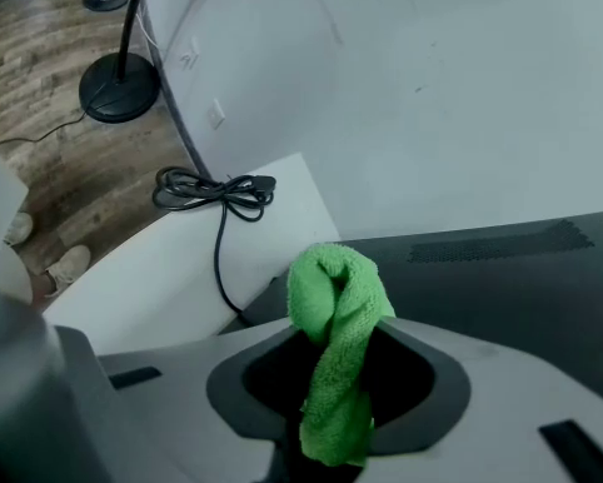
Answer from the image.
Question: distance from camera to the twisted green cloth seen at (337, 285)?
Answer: Around 8.6 cm.

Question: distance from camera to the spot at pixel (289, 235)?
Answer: Around 36.3 cm.

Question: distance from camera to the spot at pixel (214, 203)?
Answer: Around 26.5 cm.

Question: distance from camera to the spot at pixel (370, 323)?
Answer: Around 7.5 cm.

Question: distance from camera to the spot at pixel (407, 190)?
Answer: Around 39.4 cm.

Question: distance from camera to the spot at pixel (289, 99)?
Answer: Around 43.2 cm.

